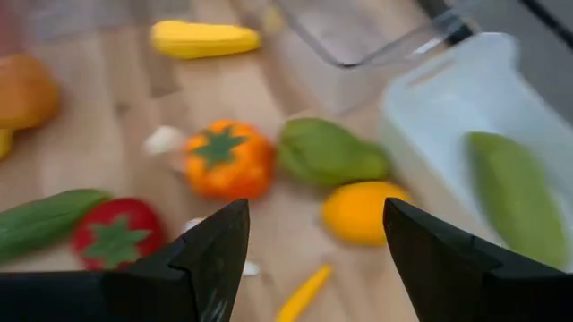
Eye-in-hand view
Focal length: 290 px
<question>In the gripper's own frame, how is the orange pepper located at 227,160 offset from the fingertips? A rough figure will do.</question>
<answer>Left by 6 centimetres, down by 3 centimetres, forward by 13 centimetres.</answer>
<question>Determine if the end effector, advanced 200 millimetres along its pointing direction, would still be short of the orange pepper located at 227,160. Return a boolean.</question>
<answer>False</answer>
